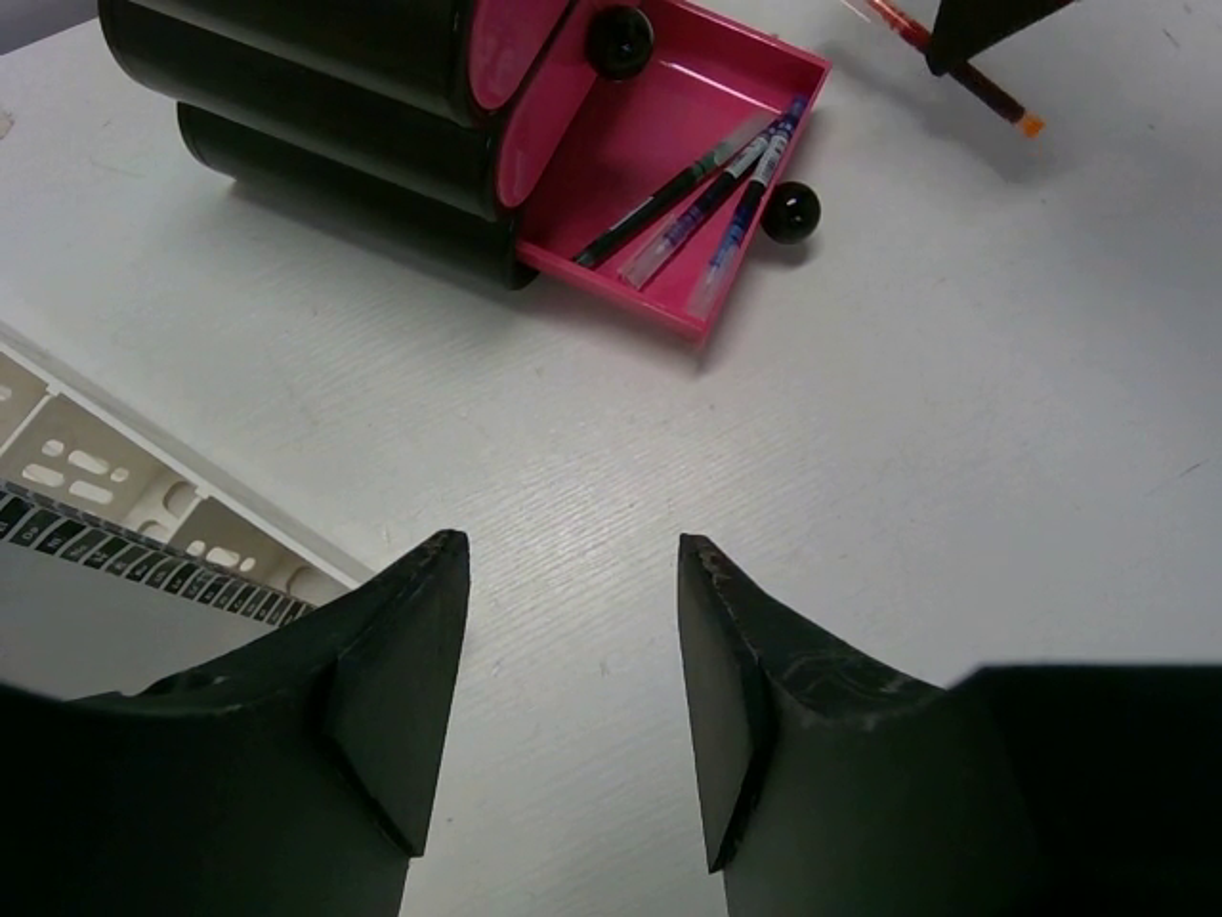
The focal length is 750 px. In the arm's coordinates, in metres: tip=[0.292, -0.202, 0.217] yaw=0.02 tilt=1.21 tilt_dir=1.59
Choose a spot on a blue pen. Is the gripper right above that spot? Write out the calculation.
Blue pen: pixel (711, 285)
Where the gripper would land: (591, 645)
Offset right in the image ≈ 0.059 m
Offset up in the image ≈ 0.174 m
Image right, in the arm's axes = (cos(yaw), sin(yaw)) = (cos(0.02), sin(0.02)) = (1.000, 0.020)
Image up, in the arm's axes = (-sin(yaw), cos(yaw)) = (-0.020, 1.000)
Move = offset right × image right + offset up × image up = 0.059 × (1.000, 0.020) + 0.174 × (-0.020, 1.000) = (0.056, 0.175) m
Goal = tip + move = (0.292, -0.202) + (0.056, 0.175) = (0.348, -0.027) m
Length of the move = √(0.056² + 0.175²) = 0.184 m
Lined up (within 0.02 m)? 0.184 ≥ 0.02, so no
